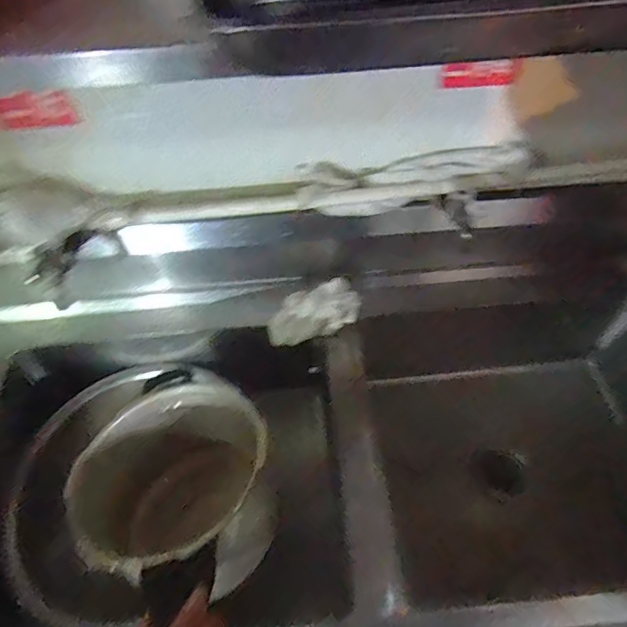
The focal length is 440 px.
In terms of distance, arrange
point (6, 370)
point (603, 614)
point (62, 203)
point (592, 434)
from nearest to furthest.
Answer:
point (603, 614), point (62, 203), point (6, 370), point (592, 434)

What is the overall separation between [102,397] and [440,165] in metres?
0.662

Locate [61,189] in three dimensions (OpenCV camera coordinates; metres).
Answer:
(-0.348, -0.171, 0.614)

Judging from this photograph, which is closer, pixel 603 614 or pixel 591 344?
pixel 603 614

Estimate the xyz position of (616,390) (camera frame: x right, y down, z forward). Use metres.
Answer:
(0.535, 0.136, 0.786)

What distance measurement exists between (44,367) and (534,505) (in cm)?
89.8

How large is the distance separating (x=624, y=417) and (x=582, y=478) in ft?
0.432

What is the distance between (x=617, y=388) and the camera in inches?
30.92

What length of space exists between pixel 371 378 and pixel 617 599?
1.583 feet

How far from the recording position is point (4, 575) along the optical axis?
588 millimetres

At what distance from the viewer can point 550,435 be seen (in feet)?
2.728

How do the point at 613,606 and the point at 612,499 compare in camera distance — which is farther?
the point at 612,499

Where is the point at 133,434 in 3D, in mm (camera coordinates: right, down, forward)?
(-218, 147, 540)

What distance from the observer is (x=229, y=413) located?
63.6 cm

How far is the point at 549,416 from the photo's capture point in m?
0.829

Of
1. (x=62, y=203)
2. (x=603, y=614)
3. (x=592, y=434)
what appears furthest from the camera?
(x=592, y=434)

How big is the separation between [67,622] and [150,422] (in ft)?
0.973

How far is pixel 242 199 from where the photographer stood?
659 mm

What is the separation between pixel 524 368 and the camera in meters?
0.852

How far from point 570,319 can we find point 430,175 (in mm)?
388

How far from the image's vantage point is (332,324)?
2.252ft

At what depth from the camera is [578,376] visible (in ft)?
2.692

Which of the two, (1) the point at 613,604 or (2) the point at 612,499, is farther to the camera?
(2) the point at 612,499
